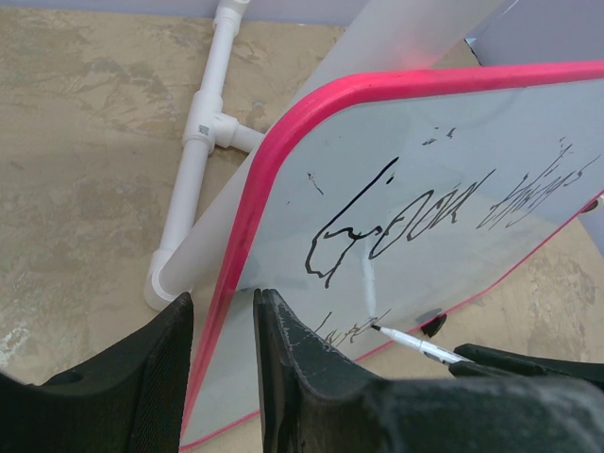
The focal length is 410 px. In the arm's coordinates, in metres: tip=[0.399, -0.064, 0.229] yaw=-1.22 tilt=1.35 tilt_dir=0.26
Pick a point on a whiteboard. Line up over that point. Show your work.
Whiteboard: at (446, 162)
Going straight down, the gripper lands at: (229, 296)
Gap right in the image: about 0.066 m
Gap up in the image: about 0.043 m
Image right, in the arm's axes = (cos(yaw), sin(yaw)) = (cos(-1.22), sin(-1.22)) = (0.344, -0.939)
Image up, in the arm's axes = (-sin(yaw), cos(yaw)) = (0.939, 0.344)
Move = gap right * image right + gap up * image up = 0.066 * (0.344, -0.939) + 0.043 * (0.939, 0.344) = (0.063, -0.047) m
New position = tip + move = (0.399, -0.064) + (0.063, -0.047) = (0.462, -0.111) m
Length of the move = sqrt(0.063^2 + (-0.047)^2) = 0.079 m
Lined up before the move (within 0.02 m)? 0.079 >= 0.02, so no
